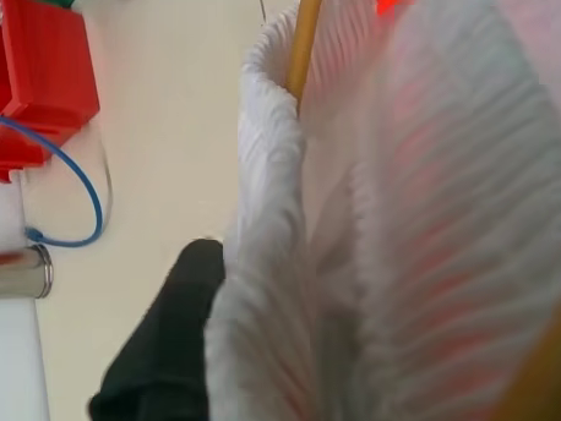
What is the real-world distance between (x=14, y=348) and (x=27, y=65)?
0.298 meters

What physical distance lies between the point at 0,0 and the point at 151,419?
16.76 inches

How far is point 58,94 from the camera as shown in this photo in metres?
0.388

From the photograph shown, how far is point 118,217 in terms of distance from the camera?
396 mm

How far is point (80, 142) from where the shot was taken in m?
0.442

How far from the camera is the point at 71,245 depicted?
450 millimetres

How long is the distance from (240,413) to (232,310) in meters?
0.016

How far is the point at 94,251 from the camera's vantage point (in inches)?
16.68

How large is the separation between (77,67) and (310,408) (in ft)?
1.348

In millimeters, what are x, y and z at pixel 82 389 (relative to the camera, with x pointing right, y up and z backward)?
(-187, -171, -437)

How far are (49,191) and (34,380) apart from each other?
0.204 m

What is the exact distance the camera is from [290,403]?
0.240 ft

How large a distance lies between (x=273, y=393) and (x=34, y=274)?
1.544 ft

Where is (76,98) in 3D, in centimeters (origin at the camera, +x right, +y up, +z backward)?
(-17.5, 9.6, -40.2)

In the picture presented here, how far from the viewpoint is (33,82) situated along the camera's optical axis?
372 mm

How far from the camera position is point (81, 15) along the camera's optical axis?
1.421ft

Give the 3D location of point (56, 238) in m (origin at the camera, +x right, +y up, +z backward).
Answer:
(-0.229, -0.029, -0.476)

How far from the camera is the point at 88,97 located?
41.1 cm
